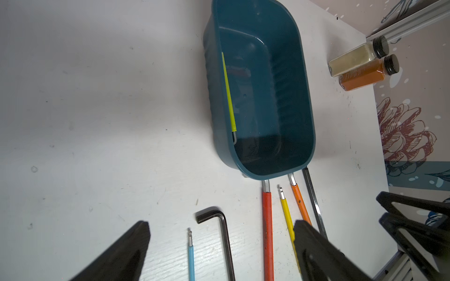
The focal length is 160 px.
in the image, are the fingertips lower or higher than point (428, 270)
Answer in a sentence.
The fingertips are higher in the image.
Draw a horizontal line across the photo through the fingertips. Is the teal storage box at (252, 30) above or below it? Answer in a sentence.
The teal storage box at (252, 30) appears above the fingertips in the photo.
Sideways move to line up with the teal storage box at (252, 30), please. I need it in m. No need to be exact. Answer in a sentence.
The lateral move that lines the hand up with the teal storage box at (252, 30) is 0.05 meters right.
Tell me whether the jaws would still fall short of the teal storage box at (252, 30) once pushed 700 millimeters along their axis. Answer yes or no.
No
